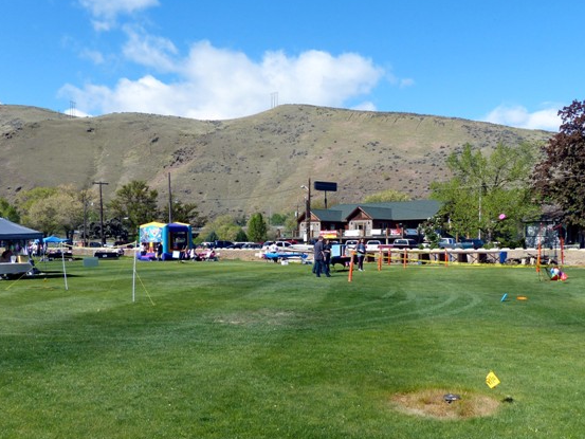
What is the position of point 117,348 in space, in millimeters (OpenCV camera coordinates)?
(-3345, 2483, 10641)

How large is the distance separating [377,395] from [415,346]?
3.57m

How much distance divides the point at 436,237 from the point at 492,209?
24.6 feet

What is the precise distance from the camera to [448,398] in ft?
23.9

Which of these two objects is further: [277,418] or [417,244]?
[417,244]

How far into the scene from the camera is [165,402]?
7280 millimetres

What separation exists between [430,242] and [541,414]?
59.1 meters

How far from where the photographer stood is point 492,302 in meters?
18.0

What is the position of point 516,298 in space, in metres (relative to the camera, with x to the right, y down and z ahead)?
(7.59, 2.70, 18.76)

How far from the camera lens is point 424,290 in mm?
21376

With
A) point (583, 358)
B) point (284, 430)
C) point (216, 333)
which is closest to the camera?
point (284, 430)

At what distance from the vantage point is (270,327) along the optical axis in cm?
1292

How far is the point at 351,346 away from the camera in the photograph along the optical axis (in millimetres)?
10844

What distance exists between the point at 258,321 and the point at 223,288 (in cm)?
785

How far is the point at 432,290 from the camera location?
21.4m

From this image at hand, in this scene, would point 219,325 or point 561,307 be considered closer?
point 219,325

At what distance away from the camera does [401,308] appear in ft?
53.8

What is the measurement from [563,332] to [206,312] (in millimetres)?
8882

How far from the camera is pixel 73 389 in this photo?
7883 millimetres

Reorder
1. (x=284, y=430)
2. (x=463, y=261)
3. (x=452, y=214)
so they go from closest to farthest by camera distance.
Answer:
(x=284, y=430), (x=463, y=261), (x=452, y=214)

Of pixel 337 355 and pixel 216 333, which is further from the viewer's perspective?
pixel 216 333

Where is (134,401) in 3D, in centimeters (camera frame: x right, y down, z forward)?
(-209, 242, 733)

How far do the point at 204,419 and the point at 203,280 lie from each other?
61.2 ft
